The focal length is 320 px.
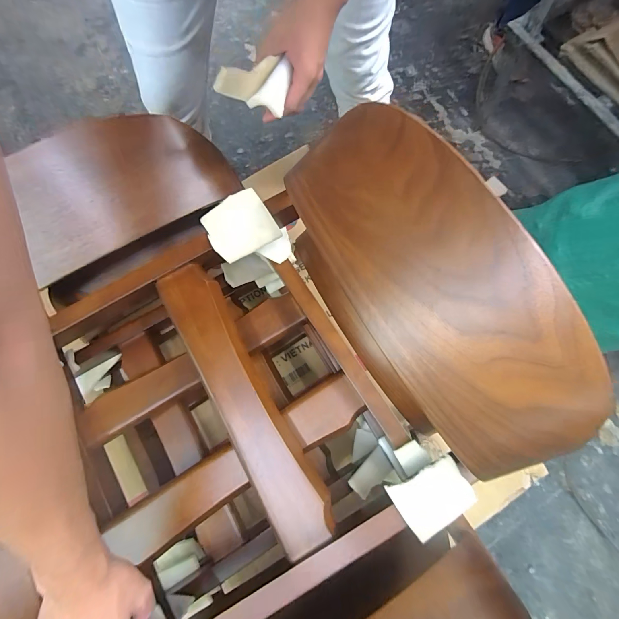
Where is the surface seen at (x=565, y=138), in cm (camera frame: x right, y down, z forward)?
(92.1, -61.7, 115.3)

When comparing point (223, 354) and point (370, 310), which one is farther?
point (223, 354)

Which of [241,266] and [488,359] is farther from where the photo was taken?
[241,266]

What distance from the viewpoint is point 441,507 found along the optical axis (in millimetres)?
405

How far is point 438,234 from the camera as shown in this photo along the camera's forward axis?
0.290 metres

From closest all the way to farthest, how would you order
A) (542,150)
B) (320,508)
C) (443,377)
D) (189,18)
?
(443,377)
(320,508)
(189,18)
(542,150)

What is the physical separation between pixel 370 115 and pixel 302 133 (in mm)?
987

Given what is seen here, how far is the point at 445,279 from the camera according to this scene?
295 mm

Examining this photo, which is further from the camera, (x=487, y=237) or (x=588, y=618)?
(x=588, y=618)

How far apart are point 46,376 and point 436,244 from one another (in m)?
0.334

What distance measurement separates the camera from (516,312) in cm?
27.2

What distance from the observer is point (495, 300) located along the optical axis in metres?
0.277

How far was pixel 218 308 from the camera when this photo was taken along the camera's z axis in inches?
19.89

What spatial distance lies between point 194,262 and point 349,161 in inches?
12.04

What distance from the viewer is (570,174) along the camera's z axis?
116.3 centimetres

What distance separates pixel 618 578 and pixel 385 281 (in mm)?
1079

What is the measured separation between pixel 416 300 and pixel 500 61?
1.172 m

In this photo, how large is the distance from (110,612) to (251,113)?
134.7 centimetres

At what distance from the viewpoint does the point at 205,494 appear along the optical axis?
49.1cm

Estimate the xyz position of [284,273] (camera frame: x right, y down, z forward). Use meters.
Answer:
(-0.044, -0.064, 0.563)

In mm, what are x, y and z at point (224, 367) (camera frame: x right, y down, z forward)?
(-128, 87, 481)

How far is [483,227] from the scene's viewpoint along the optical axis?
27.3 cm

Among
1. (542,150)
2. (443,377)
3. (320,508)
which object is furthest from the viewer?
(542,150)
